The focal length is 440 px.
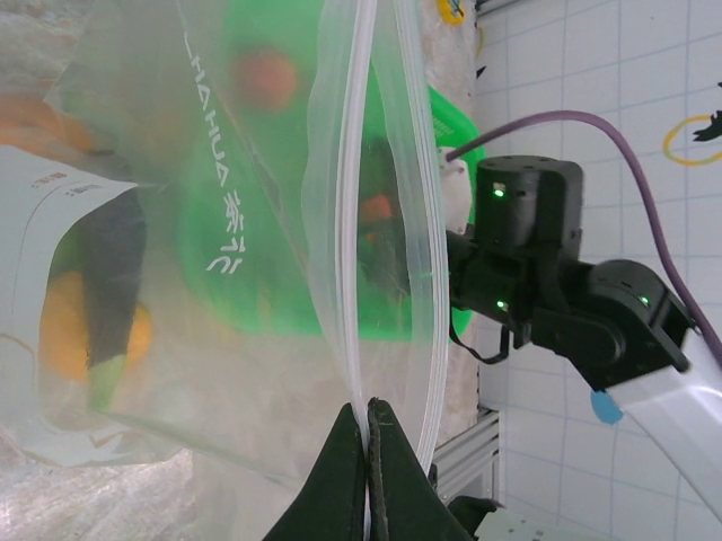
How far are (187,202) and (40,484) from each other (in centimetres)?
22.2

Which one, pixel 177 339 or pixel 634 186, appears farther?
pixel 634 186

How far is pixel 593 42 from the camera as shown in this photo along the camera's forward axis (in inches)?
26.46

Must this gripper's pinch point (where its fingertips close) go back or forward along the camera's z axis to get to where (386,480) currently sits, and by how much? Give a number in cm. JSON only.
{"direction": "back", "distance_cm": 3.2}

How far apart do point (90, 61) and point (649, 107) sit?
27.27 inches

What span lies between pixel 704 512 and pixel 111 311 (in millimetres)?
787

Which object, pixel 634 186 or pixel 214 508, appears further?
pixel 634 186

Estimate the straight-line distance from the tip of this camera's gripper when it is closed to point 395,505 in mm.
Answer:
39

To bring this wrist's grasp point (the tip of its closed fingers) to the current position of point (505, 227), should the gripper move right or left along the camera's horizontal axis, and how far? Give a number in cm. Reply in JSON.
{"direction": "right", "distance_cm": 9.9}

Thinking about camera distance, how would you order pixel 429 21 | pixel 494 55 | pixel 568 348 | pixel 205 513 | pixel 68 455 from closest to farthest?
pixel 568 348, pixel 68 455, pixel 205 513, pixel 429 21, pixel 494 55

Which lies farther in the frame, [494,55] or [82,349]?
[494,55]

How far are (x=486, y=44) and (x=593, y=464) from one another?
741 mm

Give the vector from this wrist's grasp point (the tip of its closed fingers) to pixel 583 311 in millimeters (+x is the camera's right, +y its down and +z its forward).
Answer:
(144, -8, 189)

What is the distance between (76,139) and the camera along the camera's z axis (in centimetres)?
30.9

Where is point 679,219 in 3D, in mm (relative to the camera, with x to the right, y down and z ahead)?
(448, -75, 613)

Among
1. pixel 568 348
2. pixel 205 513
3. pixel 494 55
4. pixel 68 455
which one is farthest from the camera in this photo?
pixel 494 55

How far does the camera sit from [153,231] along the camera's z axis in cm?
33.5

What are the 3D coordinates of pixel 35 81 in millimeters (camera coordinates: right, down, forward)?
(-218, -129, 294)

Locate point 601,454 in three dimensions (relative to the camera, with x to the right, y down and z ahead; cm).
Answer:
(38.5, 29.0, 69.6)

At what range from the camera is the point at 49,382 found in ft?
0.98

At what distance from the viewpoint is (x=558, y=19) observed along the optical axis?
0.70 m

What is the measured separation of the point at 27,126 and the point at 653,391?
0.44 metres

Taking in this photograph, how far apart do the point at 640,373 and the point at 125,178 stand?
1.234ft

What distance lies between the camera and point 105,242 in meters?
0.31

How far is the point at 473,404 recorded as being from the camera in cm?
74.3

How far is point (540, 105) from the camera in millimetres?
732

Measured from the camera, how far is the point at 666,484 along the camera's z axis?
641mm
